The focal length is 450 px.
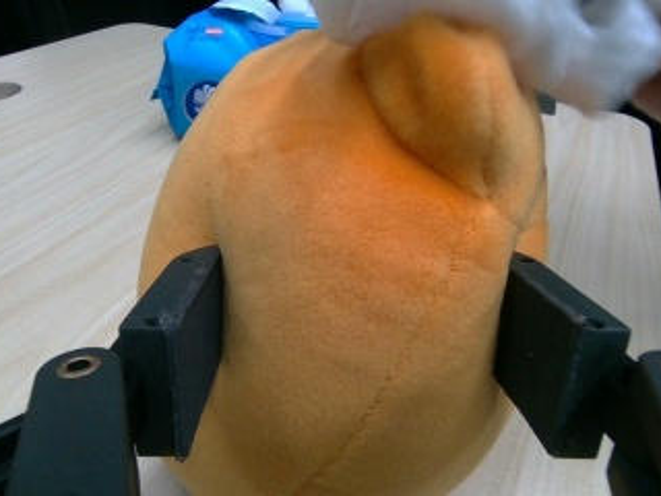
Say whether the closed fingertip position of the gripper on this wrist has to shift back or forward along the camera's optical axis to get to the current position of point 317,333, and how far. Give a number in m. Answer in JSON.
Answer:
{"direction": "back", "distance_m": 0.040}

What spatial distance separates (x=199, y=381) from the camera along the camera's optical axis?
0.243 ft

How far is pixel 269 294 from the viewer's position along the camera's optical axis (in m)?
0.078

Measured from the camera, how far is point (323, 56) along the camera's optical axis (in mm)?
86

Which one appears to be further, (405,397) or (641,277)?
(641,277)

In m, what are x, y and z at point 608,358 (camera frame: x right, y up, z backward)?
(0.042, -0.017, -0.069)

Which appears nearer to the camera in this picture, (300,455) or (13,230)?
(300,455)

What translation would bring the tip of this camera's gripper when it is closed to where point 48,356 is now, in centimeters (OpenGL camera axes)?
(-11.7, -3.6, -6.0)

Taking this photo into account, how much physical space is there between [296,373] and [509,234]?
0.044 metres

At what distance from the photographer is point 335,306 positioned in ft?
0.242

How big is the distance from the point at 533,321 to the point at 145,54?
0.508m

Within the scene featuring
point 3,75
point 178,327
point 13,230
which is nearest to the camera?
point 178,327

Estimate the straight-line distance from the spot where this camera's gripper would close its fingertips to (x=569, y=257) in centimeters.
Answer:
17.8

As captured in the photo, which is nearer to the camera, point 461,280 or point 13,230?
point 461,280

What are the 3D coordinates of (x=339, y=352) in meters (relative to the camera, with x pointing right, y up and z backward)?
(0.001, -0.017, -0.073)

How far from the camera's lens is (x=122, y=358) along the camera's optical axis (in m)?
0.063

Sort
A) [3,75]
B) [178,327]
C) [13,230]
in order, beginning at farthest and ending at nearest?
1. [3,75]
2. [13,230]
3. [178,327]

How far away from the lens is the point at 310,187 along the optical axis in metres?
0.077

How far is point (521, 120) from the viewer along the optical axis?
0.253 feet

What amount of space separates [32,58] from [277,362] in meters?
0.526

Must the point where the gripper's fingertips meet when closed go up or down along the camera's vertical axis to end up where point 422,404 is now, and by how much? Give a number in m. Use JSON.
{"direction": "down", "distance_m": 0.018}

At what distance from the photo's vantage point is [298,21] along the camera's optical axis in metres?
0.308

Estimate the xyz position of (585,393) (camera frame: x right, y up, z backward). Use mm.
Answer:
(39, -22, -70)

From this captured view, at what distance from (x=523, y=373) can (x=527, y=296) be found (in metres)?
0.013

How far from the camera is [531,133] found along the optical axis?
0.262 feet

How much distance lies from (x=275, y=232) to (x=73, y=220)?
0.702ft
